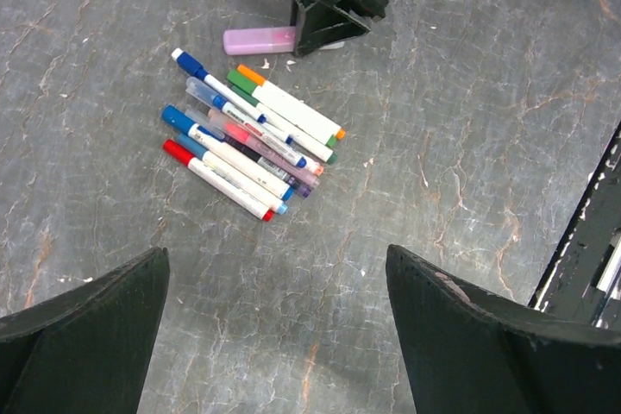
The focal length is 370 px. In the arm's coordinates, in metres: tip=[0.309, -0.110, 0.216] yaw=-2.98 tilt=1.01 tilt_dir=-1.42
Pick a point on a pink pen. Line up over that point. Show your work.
Pink pen: pixel (220, 120)
Going straight down, the gripper lands at: (273, 254)
Error right in the picture ≈ -0.049 m
Error up in the picture ≈ 0.123 m
Picture right, in the arm's axes = (cos(yaw), sin(yaw)) = (cos(-2.98), sin(-2.98)) = (-0.987, -0.161)
Picture up, in the arm's axes = (-sin(yaw), cos(yaw)) = (0.161, -0.987)
Move = error right * picture right + error up * picture up = -0.049 * (-0.987, -0.161) + 0.123 * (0.161, -0.987) = (0.068, -0.114) m
Target = tip + move = (0.309, -0.110) + (0.068, -0.114) = (0.377, -0.224) m
Distance to move = sqrt(0.068^2 + (-0.114)^2) = 0.133 m
Lined up before moving (within 0.02 m)? 0.133 >= 0.02, so no
